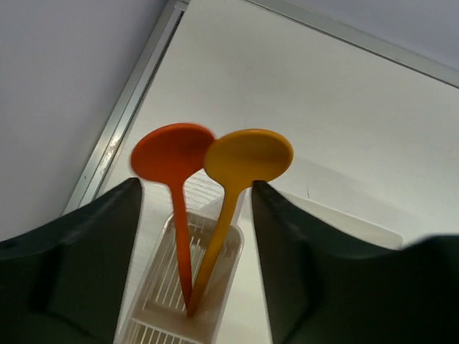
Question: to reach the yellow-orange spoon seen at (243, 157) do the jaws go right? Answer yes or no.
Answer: yes

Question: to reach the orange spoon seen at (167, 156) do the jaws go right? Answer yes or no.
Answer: no

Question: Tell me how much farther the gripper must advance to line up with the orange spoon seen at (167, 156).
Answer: I'd say 10 millimeters.

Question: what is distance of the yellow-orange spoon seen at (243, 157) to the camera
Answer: Maybe 135 millimeters.

